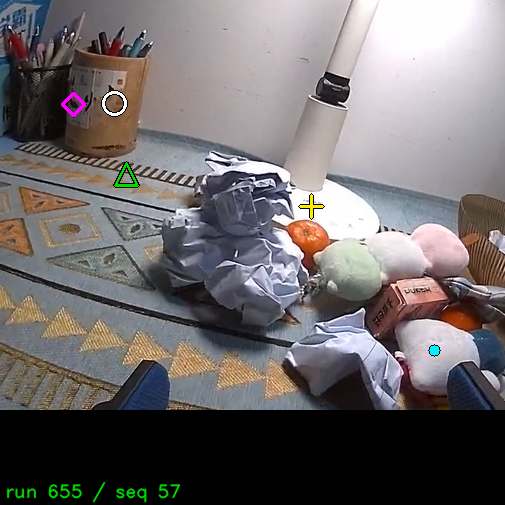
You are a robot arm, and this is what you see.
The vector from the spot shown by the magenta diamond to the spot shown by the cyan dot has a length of 42.7cm.
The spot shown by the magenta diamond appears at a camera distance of 38.0cm.
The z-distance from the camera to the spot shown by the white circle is 38.1cm.
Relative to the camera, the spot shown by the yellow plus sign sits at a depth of 36.7cm.
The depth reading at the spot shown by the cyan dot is 18.6cm.
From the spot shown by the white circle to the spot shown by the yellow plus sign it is 24.9cm.
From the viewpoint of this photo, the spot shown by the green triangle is 38.1cm away.
